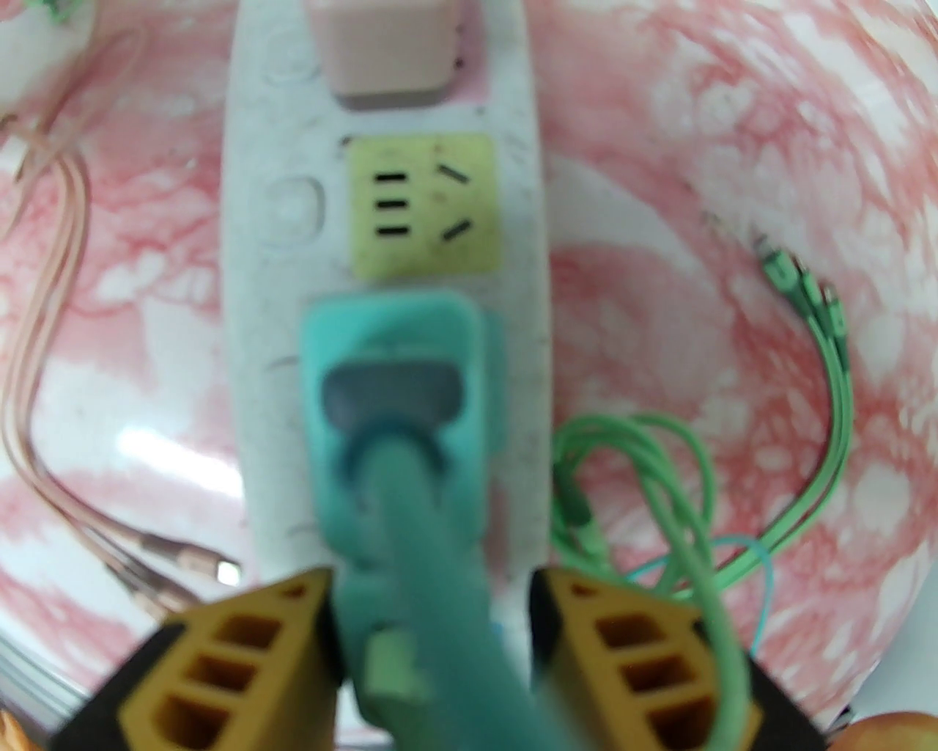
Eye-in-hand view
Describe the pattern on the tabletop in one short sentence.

It has a marbled pattern of pinkish red and white.

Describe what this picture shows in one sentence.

A gripper with yellow and black fingers is over a white power strip with a teal plug and a pink plug in it, with pink and green charging cables lying on either side.

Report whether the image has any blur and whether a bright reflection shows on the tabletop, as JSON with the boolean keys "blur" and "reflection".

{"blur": true, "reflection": true}

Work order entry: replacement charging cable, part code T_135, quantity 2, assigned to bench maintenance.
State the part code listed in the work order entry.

T_135

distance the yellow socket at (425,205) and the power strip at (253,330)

4.9 centimetres

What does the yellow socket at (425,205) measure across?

3.4 centimetres

